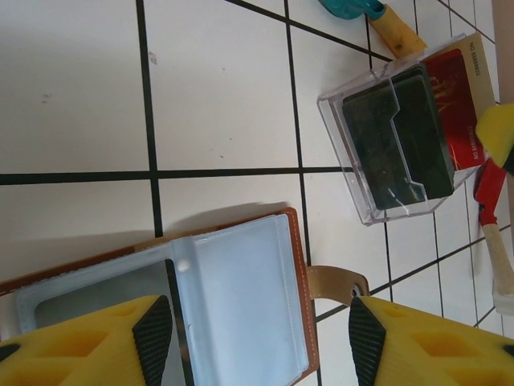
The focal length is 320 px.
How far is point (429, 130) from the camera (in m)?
0.211
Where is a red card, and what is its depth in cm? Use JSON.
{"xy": [446, 67], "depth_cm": 22.3}
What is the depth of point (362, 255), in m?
0.249
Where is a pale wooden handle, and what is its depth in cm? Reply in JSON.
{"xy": [402, 40], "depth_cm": 27.7}
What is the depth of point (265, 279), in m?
0.171
